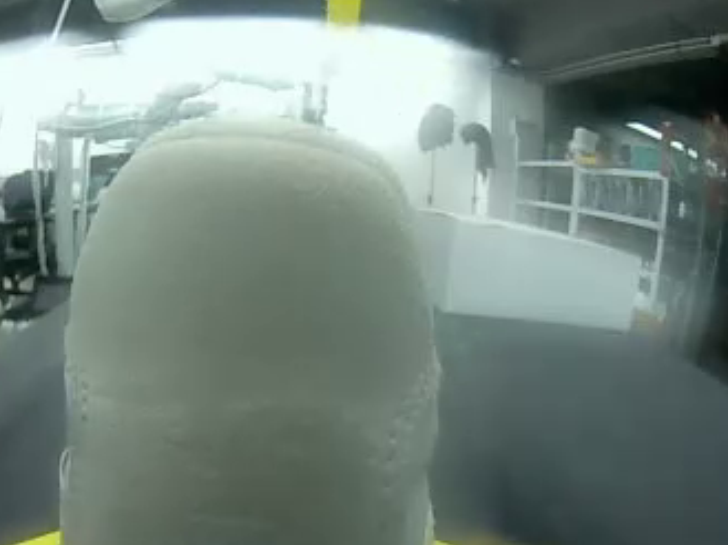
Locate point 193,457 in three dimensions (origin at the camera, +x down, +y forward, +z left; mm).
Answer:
(24, 54, 22)

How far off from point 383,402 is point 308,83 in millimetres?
1811

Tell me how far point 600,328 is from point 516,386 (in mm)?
300

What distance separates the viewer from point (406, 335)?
6.6 cm

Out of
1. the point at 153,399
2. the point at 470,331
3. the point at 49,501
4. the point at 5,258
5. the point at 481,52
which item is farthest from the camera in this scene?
the point at 481,52

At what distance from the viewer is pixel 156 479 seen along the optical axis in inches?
2.09

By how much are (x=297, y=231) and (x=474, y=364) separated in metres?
0.314

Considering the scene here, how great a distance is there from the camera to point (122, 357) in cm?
5.5

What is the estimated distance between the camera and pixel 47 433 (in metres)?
0.174

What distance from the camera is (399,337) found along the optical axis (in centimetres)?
6.5

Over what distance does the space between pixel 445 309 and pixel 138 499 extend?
460mm

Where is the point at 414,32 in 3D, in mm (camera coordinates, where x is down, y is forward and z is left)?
(-2615, 4627, -693)

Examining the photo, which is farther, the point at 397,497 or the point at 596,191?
the point at 596,191

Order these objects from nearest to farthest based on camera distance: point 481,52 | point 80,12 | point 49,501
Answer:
point 49,501, point 80,12, point 481,52

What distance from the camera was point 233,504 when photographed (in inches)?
2.15

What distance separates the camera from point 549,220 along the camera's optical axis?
15.626 feet

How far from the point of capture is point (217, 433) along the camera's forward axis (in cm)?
5.5

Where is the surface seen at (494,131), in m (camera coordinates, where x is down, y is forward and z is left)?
(-1.620, 5.053, -1.536)

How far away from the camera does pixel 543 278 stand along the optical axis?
514 millimetres

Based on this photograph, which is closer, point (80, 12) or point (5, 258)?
point (5, 258)

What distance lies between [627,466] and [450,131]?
4.950 metres

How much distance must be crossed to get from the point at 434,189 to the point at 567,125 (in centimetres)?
185.2
